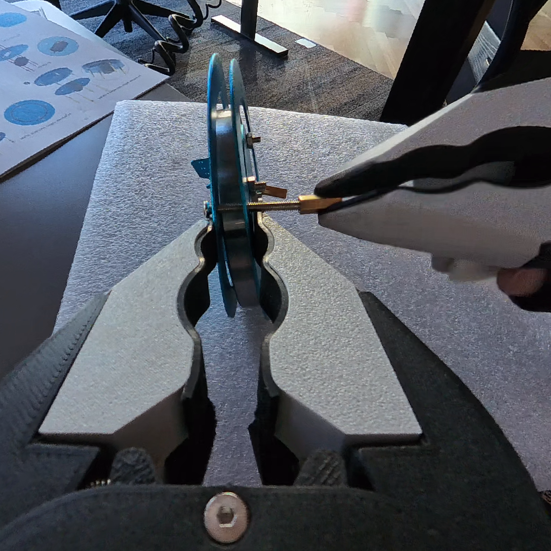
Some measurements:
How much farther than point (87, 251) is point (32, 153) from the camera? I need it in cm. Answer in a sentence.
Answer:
Compared with point (87, 251), point (32, 153) is farther from the lens by 4.7 cm.
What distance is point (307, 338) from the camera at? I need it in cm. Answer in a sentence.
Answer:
From where the picture was taken, point (307, 338) is about 8.4 cm away.
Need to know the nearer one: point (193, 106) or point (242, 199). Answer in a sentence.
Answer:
Measured from the camera, the closer of point (193, 106) and point (242, 199) is point (242, 199).
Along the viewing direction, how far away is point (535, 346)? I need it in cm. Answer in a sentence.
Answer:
Point (535, 346) lies at roughly 22.3 cm from the camera.
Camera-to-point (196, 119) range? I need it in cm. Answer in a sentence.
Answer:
The range from the camera to point (196, 119) is 31.3 cm.
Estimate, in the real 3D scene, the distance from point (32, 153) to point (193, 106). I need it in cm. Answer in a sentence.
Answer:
As the crow flies, point (32, 153) to point (193, 106) is 13.9 cm.
